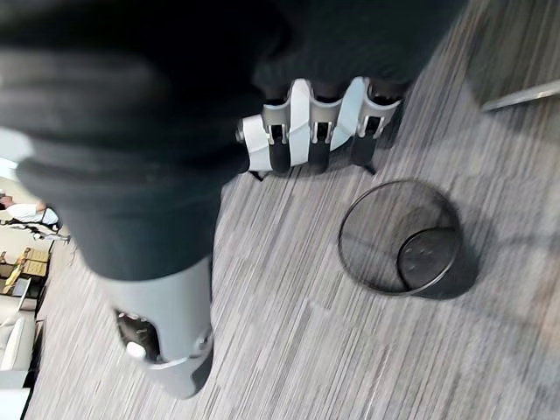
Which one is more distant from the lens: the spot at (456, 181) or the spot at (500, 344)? The spot at (456, 181).
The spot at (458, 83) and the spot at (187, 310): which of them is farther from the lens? The spot at (458, 83).
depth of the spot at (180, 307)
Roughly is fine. 61 millimetres.
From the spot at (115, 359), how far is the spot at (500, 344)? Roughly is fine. 1800 millimetres.
